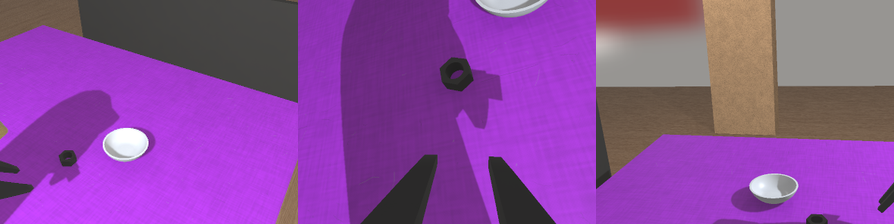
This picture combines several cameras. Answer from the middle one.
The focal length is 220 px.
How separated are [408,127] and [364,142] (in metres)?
0.046

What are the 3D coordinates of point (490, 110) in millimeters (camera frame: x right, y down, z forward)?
(36, -1, 176)

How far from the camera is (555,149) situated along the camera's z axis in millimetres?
148

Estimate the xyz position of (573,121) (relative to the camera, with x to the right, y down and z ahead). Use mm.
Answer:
(91, 7, 150)

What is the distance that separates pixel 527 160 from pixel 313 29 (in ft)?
1.069

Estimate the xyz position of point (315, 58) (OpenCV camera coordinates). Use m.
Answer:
(-0.167, -0.068, 0.283)

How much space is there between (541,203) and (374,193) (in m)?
0.130

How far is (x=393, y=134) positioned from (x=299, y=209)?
105 mm

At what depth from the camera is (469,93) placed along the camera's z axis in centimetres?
18.8

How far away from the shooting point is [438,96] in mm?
198

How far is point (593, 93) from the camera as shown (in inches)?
5.98

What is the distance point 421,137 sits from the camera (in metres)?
0.189

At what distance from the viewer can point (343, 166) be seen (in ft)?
0.676

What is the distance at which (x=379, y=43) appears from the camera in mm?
253

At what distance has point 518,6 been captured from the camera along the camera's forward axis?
0.199 m

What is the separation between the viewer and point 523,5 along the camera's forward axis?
197 millimetres
